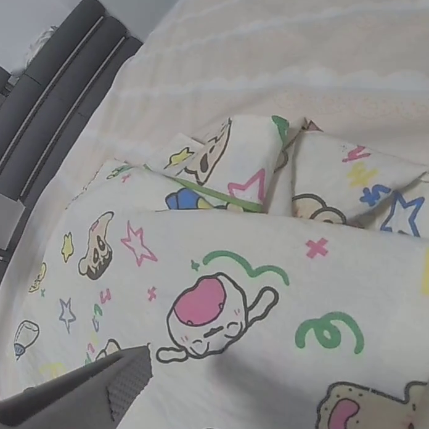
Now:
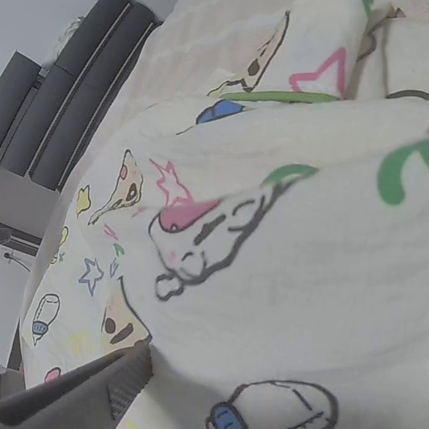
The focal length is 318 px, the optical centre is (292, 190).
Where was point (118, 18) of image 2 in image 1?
[90, 30]
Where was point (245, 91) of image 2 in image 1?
[198, 184]
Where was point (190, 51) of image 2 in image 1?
[158, 97]
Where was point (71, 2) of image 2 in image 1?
[44, 11]
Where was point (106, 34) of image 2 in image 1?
[77, 46]
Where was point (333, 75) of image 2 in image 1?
[256, 188]
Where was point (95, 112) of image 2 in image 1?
[61, 124]
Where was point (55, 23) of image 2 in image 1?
[27, 31]
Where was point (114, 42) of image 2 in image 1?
[84, 55]
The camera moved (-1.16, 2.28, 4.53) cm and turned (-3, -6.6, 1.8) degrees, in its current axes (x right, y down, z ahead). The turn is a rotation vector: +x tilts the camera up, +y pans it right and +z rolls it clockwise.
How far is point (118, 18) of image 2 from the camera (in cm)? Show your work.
Same point in image 1: (90, 30)
Lens distortion: too large to triangulate
Depth ≈ 158.1 cm
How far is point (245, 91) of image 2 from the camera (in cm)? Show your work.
Same point in image 1: (198, 184)
Lens distortion: small
With the camera's turn undone = (198, 184) rotated by (3, 6.6, -1.8) degrees = (236, 170)
Disparity in y = 170 − 91 = 79 px
Pixels from centre = 170 − 190 = -20 px
Depth = (focal length × move down − pixels from centre × move ahead) / disparity = (318 × 2.28 − (-20) × 4.53) / 79 = (725.04 − (-90.6)) / 79 = 815.64 / 79 = 10.3 cm
